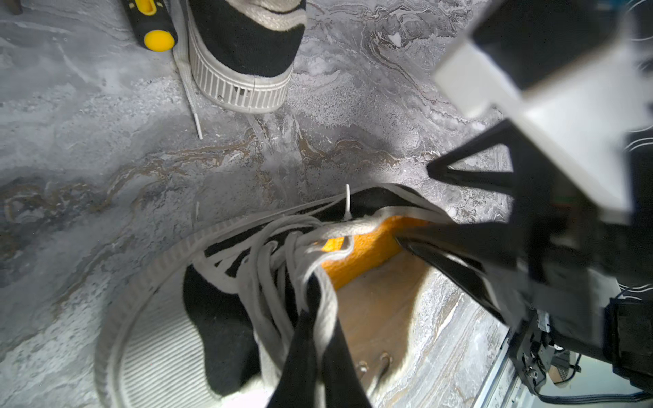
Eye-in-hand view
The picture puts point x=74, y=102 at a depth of 146 mm.
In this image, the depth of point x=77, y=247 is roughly 138 mm.
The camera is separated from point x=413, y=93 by 289 mm.
